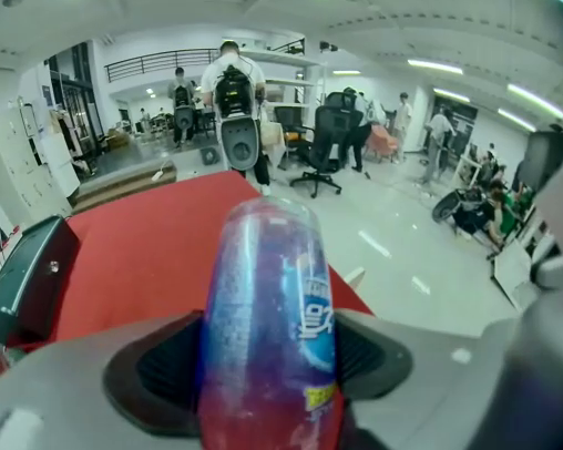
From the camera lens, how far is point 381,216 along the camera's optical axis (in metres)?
1.834

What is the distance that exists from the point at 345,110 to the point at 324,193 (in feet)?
3.303

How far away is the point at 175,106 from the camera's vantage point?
7.382ft

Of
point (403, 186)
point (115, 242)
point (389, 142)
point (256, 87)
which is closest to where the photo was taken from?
point (115, 242)

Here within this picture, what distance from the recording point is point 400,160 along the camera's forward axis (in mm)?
4259

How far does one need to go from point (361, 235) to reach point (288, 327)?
1.650 metres

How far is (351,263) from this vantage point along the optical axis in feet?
4.143

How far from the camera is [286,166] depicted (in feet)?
8.983

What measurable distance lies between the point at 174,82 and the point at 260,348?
12.342ft

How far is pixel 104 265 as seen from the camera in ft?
0.597

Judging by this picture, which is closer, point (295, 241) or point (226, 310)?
point (226, 310)

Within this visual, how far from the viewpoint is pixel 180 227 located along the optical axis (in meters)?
0.269

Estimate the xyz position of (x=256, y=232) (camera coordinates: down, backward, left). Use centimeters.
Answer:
(0.4, -9.6, 1.4)

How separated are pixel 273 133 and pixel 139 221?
1985 millimetres

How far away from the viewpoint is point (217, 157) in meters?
2.796

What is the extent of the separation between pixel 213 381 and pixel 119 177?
10.721 ft

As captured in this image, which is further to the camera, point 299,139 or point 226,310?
point 299,139

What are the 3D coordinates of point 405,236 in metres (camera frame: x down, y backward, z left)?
(0.115, -1.588, -1.306)

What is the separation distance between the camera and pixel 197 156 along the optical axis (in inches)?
105.34

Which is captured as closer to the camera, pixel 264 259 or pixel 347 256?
pixel 264 259

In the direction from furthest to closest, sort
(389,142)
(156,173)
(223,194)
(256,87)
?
(389,142) → (156,173) → (256,87) → (223,194)

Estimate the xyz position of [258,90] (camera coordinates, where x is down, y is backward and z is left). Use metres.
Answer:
(-1.186, -1.228, 0.164)

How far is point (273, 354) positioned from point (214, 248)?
0.204m
